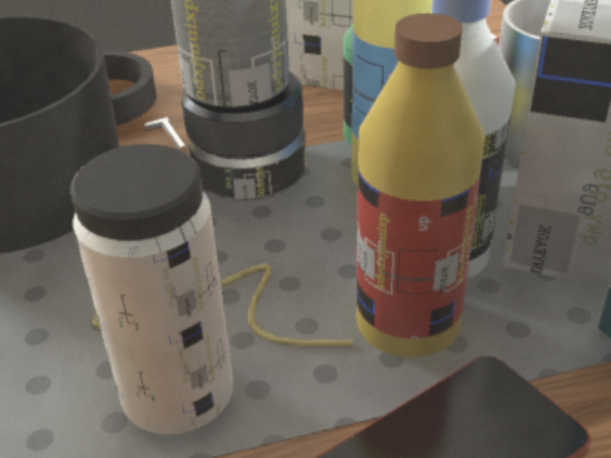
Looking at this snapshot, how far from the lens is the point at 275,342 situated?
472 millimetres

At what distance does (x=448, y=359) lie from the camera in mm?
461

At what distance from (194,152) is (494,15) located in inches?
15.24

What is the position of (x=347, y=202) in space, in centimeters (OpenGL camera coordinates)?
(2.9, 1.8, -57.9)

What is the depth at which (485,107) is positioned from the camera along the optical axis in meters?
0.435

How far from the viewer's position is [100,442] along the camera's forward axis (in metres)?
0.423

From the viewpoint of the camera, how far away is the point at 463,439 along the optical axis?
408 mm

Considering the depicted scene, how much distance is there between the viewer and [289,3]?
26.49 inches

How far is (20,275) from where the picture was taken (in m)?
0.528

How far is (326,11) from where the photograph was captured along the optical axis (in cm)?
66.6

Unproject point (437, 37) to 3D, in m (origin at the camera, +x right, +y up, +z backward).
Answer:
(0.058, 0.084, -0.363)
